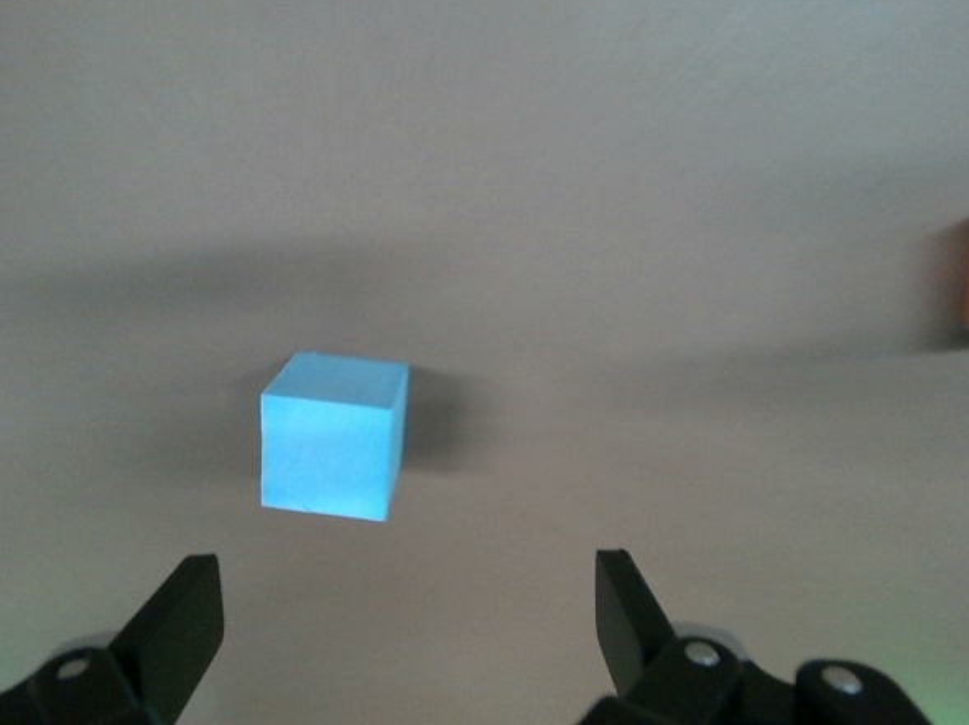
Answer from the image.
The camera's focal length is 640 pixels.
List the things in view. In view are a blue cube, two black gripper fingers, a plain grey surface and part of a reddish-brown object at the right edge.
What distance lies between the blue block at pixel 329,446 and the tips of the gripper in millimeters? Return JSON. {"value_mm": 118}
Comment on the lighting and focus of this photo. The lighting is dim and uneven with soft shadows, and the image is slightly soft.
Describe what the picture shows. A light blue cube sits on a plain greyish surface in front of the two black fingers of a gripper, with a blurry reddish-brown object partly visible at the right edge.
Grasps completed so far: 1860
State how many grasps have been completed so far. So far, 1860 grasps have been completed.
